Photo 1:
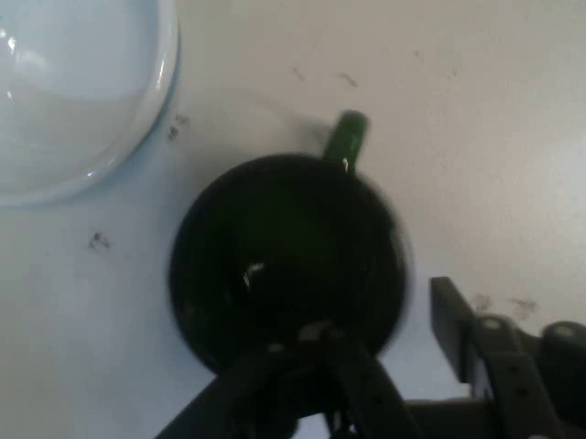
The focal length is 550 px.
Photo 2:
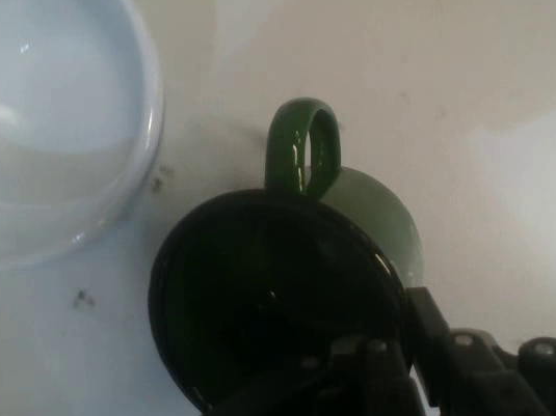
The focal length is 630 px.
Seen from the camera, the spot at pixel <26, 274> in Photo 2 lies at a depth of 32.6 centimetres.
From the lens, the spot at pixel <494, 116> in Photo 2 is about 29.8 centimetres away.
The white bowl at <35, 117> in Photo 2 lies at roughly 32.4 centimetres from the camera.
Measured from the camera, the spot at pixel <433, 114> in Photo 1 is 27.3 centimetres away.
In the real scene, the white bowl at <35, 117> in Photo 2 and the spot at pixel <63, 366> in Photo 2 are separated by 12.8 centimetres, point to point.
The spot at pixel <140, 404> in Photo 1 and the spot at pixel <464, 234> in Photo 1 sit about 19.1 centimetres from each other.
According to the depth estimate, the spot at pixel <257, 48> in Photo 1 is 28.2 centimetres from the camera.
